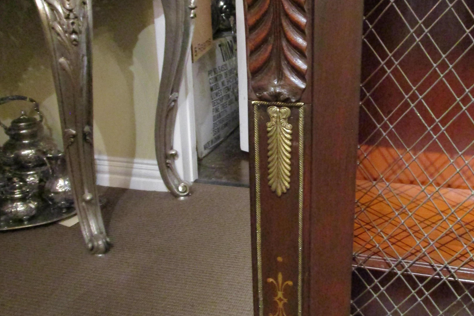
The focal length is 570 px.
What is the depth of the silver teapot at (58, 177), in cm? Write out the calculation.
Edges: (52, 152), (62, 208)
Physical span ≈ 17.4 cm
Span in the image = √((62 - 52)² + (208 - 152)²) = 57 px
Distance = focal length × physical span / span in the image = 570 × 17.4 / 57 = 174.0 cm
